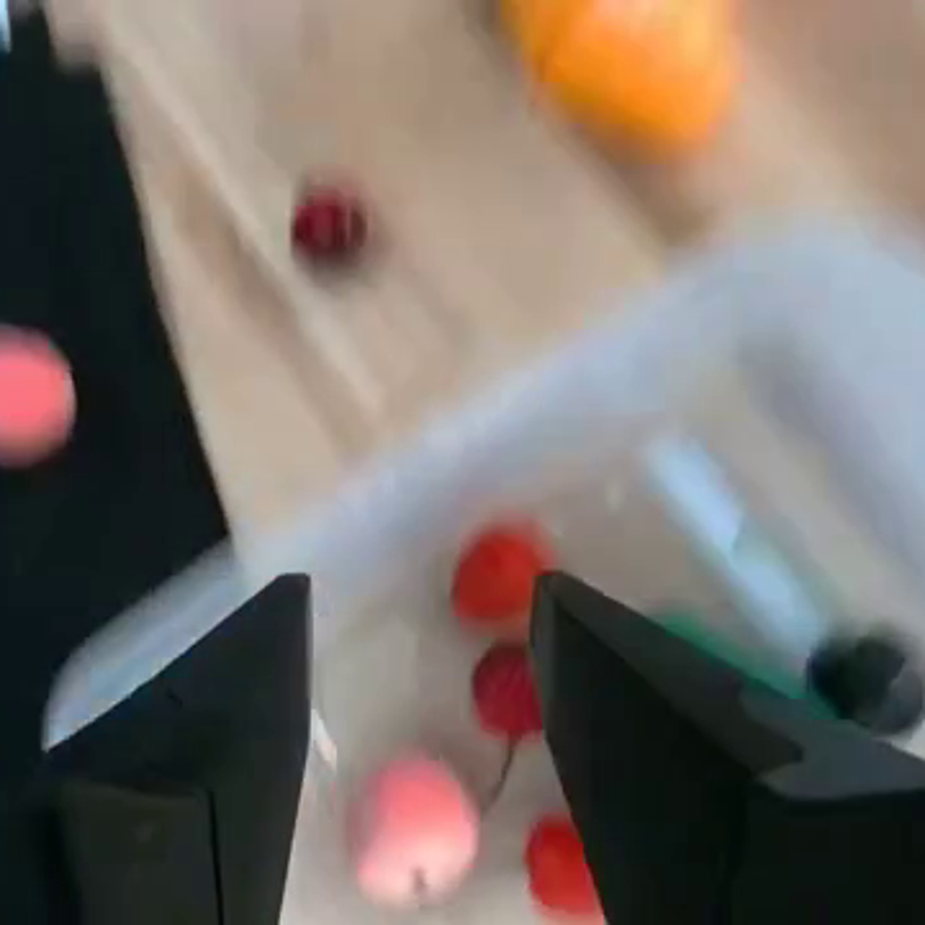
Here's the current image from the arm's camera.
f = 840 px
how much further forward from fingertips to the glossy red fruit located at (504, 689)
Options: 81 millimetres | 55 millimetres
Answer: 81 millimetres
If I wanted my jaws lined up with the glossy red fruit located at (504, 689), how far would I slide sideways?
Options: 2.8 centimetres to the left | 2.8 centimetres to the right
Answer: 2.8 centimetres to the right
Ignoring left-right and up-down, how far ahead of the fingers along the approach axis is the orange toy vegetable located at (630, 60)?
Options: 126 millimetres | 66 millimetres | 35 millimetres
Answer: 126 millimetres
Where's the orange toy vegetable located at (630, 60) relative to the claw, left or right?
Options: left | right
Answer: right
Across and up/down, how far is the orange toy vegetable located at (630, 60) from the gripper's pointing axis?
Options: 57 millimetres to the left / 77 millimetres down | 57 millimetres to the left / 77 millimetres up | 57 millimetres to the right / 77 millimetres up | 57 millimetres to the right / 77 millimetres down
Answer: 57 millimetres to the right / 77 millimetres up
